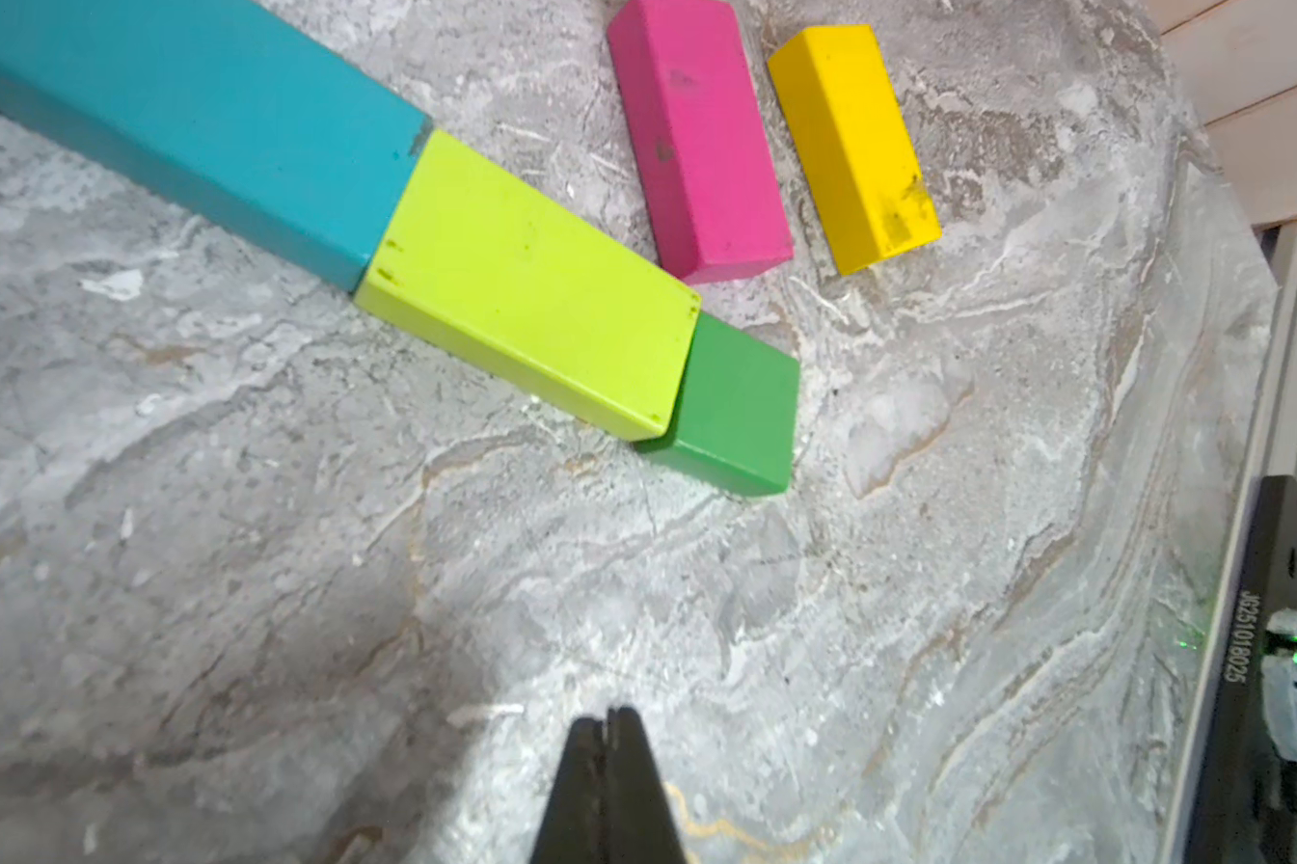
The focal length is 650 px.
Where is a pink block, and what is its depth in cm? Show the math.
Position in the image: (676, 46)
Opposite edges: (634, 148), (760, 119)
Span in pixels = sqrt((760 - 634)**2 + (148 - 119)**2) = 129 px
Actual span ~ 3.1 cm
Depth = focal length * actual span / span in pixels = 650 * 3.1 / 129 = 15.6 cm
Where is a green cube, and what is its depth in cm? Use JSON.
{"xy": [728, 440], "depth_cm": 12.9}
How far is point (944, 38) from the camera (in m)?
0.229
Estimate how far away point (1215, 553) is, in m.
0.267
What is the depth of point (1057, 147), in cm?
25.8
